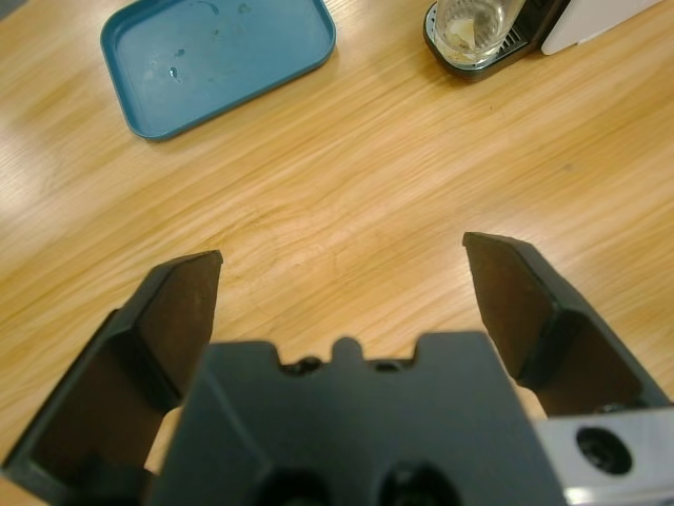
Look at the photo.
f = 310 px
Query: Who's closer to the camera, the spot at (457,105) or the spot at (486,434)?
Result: the spot at (486,434)
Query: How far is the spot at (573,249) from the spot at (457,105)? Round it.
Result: 7 inches
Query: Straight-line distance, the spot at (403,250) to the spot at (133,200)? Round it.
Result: 11 inches
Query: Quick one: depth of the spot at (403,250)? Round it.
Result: 12 inches
